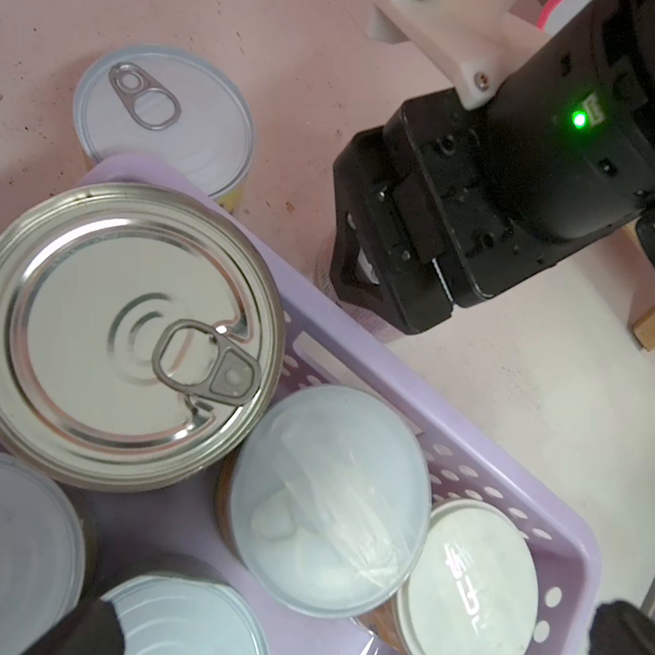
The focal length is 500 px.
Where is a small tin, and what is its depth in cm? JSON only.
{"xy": [121, 313], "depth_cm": 14.5}
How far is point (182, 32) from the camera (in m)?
0.30
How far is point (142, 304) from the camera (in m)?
0.15
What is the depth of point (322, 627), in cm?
24.5
